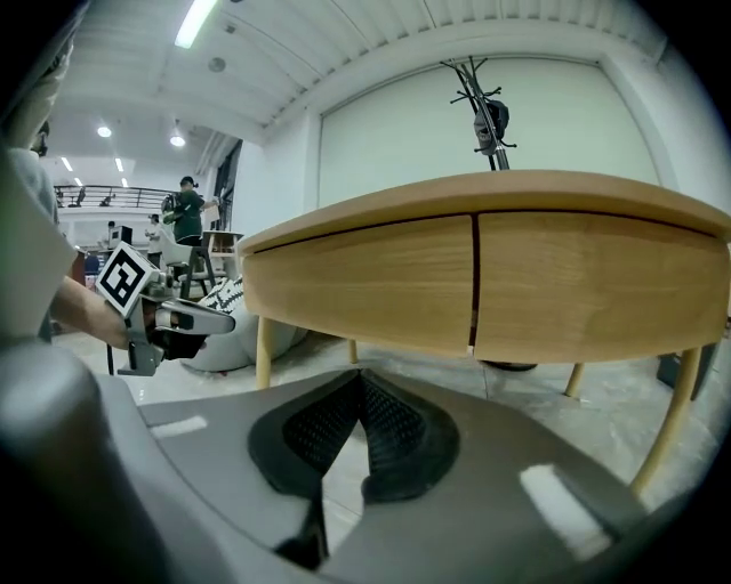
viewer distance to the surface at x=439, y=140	1.1 metres
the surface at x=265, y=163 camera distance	2.2 metres
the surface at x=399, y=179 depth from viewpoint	1.4 metres
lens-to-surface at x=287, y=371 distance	0.6 metres
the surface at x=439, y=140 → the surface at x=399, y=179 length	0.5 metres
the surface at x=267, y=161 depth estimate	2.2 metres
